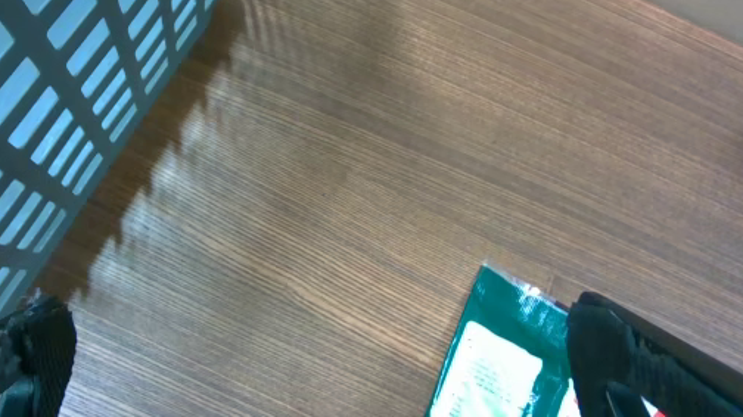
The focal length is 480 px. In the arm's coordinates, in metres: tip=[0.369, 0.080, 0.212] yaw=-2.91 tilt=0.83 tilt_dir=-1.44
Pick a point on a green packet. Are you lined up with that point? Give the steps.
Green packet: pixel (504, 372)
Spot straight below the gripper: (283, 333)
Offset right in the image ≈ 0.141 m
Offset up in the image ≈ -0.022 m
Image right, in the arm's axes = (cos(yaw), sin(yaw)) = (cos(-2.91), sin(-2.91)) = (-0.973, -0.230)
Image up, in the arm's axes = (-sin(yaw), cos(yaw)) = (0.230, -0.973)
Move = offset right × image right + offset up × image up = 0.141 × (-0.973, -0.230) + (-0.022) × (0.230, -0.973) = (-0.142, -0.011) m
Goal = tip + move = (0.369, 0.080) + (-0.142, -0.011) = (0.227, 0.069) m
Length of the move = √((-0.142)² + (-0.011)²) = 0.142 m
Lined up (within 0.02 m)? 0.142 ≥ 0.02, so no
